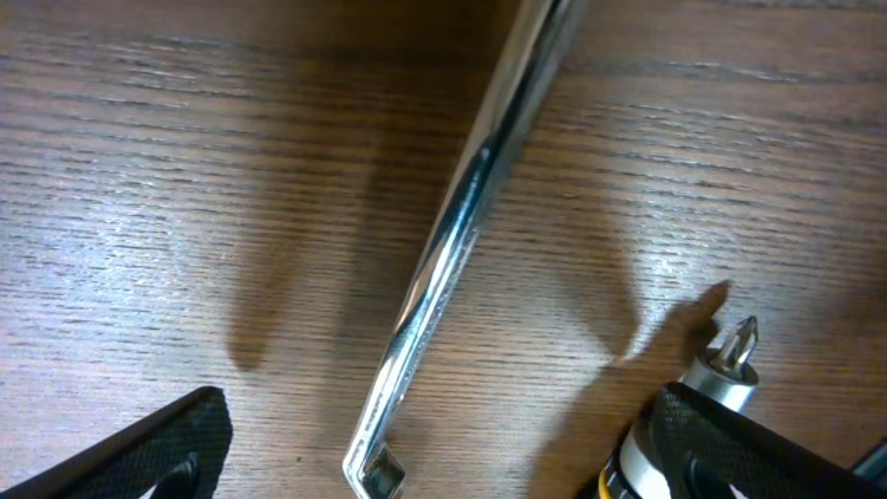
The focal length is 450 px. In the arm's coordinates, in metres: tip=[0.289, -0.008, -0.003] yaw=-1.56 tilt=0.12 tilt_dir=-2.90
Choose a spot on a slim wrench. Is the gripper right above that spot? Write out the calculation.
Slim wrench: pixel (445, 244)
Where the gripper would land: (439, 368)
Error right in the picture ≈ 0.000 m
Error up in the picture ≈ 0.038 m
Picture right, in the arm's axes = (cos(yaw), sin(yaw)) = (cos(-1.56), sin(-1.56)) = (0.011, -1.000)
Picture up, in the arm's axes = (-sin(yaw), cos(yaw)) = (1.000, 0.011)
Move = error right · picture right + error up · picture up = 0.000 · (0.011, -1.000) + 0.038 · (1.000, 0.011) = (0.038, 0.000) m
Target = tip + move = (0.289, -0.008) + (0.038, 0.000) = (0.327, -0.008) m
Distance to move = √(0.038² + 0.000²) = 0.038 m
Lined up (within 0.02 m)? 0.038 ≥ 0.02, so no
